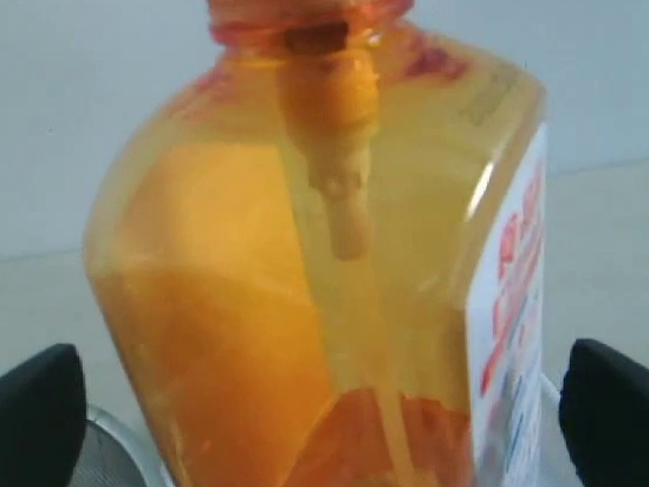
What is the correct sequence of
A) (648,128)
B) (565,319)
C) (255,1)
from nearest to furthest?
1. (565,319)
2. (255,1)
3. (648,128)

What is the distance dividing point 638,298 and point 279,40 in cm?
29.5

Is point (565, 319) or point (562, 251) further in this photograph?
point (562, 251)

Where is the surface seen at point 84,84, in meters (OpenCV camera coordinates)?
(-0.180, -0.119, 0.437)

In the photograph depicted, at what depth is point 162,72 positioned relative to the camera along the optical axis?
1.421 feet

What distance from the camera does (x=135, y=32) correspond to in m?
0.418

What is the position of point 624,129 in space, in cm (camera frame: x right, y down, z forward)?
(24.2, -9.2, 47.0)

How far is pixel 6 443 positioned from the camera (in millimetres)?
78

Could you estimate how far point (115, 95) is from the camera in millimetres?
442

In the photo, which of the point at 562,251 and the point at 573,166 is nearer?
the point at 562,251

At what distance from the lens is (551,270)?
39.7 centimetres

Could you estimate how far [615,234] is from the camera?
420mm

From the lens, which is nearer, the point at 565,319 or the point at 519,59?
the point at 565,319

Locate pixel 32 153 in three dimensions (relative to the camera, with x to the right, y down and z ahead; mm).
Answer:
(-232, -72, 466)

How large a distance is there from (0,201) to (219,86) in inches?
8.36

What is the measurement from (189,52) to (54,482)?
1.266 ft

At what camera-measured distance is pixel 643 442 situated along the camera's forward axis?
79mm

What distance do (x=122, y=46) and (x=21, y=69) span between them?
0.255ft

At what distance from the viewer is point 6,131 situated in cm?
45.7

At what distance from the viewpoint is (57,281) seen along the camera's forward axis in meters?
0.489

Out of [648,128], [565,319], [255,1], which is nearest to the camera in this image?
[565,319]

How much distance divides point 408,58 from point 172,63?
0.175 metres

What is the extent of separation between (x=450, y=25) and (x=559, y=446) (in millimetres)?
375
